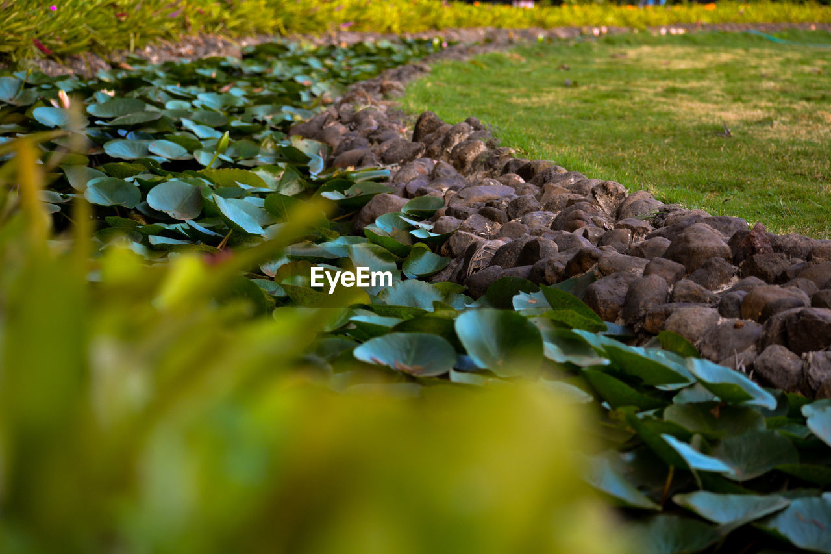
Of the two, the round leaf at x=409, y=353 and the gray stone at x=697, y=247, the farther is the gray stone.
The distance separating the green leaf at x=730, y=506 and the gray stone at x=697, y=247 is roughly 92.4 centimeters.
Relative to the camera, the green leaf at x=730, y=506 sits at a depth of 141.4 centimeters.
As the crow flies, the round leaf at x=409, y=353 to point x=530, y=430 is 69.1 centimeters.
